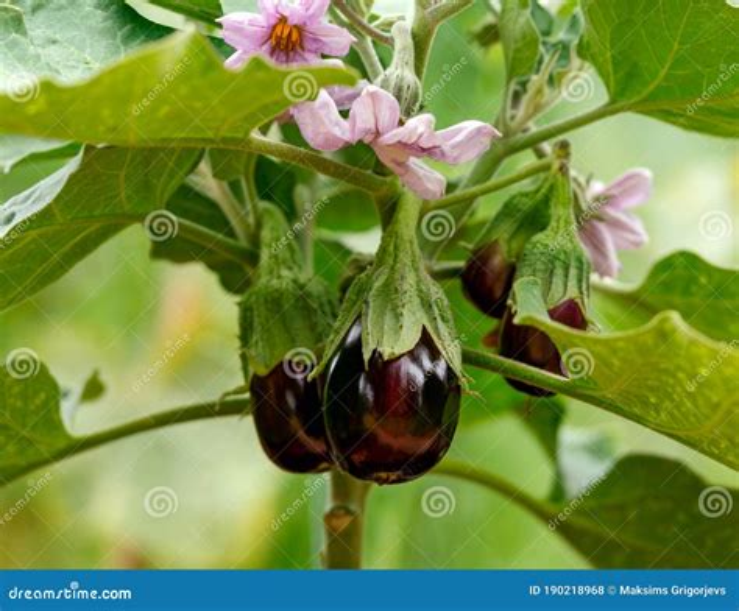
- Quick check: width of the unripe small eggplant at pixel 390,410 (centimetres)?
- About 4.9 centimetres.
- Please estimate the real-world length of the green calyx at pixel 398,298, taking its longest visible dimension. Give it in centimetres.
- 6.2 centimetres, roughly.
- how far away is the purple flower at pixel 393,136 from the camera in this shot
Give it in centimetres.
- The depth is 71.9 centimetres.
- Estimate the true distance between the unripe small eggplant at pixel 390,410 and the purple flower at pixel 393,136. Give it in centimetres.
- About 10.2 centimetres apart.
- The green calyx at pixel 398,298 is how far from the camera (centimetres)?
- About 74.9 centimetres.
